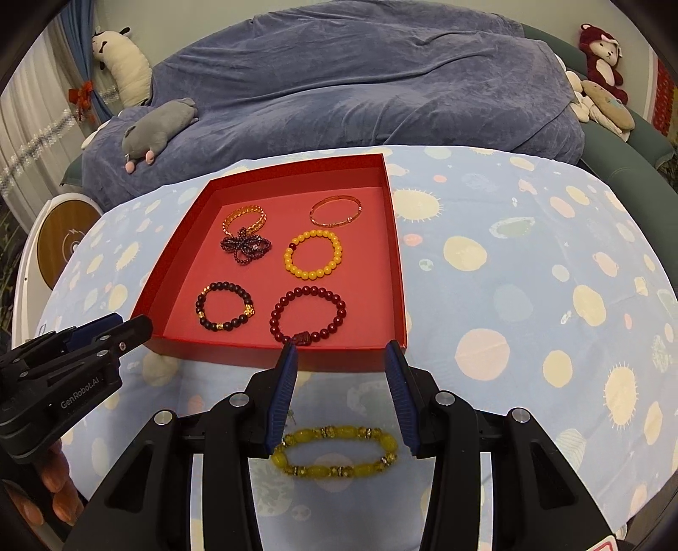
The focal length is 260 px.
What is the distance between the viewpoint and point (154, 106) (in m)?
1.000

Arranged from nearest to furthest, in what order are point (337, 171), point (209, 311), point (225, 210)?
1. point (209, 311)
2. point (337, 171)
3. point (225, 210)

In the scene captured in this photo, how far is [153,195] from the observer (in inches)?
17.85

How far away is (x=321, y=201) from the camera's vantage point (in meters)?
0.313

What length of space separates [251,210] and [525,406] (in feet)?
1.217

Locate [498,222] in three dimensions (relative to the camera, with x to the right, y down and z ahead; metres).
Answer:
(0.185, -0.073, 0.262)

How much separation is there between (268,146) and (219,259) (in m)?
0.639

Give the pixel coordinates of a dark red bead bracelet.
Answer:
(308,315)

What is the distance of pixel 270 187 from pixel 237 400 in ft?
1.021

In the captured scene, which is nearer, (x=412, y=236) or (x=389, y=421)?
(x=389, y=421)

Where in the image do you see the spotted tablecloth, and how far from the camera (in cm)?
(530,297), 20.1 cm

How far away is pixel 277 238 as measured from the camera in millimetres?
290

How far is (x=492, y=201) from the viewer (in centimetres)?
28.6

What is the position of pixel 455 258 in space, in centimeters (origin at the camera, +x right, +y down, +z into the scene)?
(11.2, -2.6, 24.0)

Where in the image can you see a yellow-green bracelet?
(335, 452)

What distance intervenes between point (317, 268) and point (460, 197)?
7.95 inches

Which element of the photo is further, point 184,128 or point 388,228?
point 184,128

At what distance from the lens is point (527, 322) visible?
188 millimetres

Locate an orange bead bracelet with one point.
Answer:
(312, 253)

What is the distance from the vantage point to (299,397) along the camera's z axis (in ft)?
0.602

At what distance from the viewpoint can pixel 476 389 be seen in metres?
0.166
